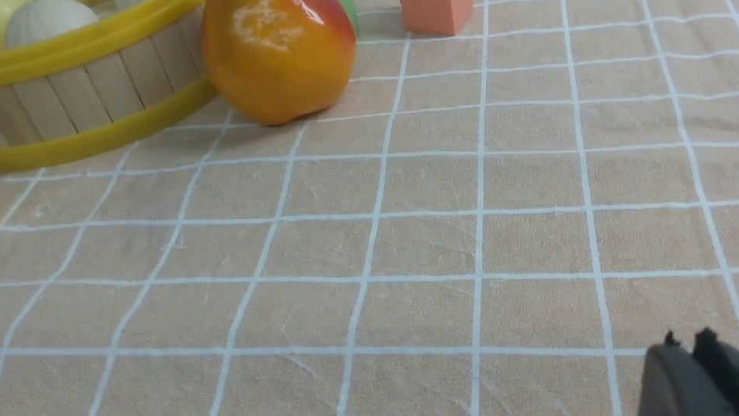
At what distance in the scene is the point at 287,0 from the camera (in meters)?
0.348

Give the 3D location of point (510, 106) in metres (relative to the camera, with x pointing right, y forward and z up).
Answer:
(0.073, 0.359, 0.052)

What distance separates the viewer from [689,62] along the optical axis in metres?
0.359

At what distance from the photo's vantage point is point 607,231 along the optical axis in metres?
0.285

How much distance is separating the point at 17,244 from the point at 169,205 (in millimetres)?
75

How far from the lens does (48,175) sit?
1.289 ft

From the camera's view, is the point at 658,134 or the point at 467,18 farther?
the point at 467,18

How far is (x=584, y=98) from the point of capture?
35.3 centimetres

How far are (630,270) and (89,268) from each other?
23.9 centimetres

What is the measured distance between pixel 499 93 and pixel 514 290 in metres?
0.136

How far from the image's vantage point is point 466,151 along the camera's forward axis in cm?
33.9

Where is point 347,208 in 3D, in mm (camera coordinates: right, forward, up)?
(-10, 327, 0)

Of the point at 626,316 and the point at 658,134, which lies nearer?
the point at 626,316

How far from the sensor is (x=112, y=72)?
1.234ft

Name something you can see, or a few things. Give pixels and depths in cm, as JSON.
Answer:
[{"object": "basket", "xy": [59, 100], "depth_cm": 37.6}]

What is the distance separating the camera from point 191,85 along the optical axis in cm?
40.7

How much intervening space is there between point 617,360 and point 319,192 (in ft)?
0.526
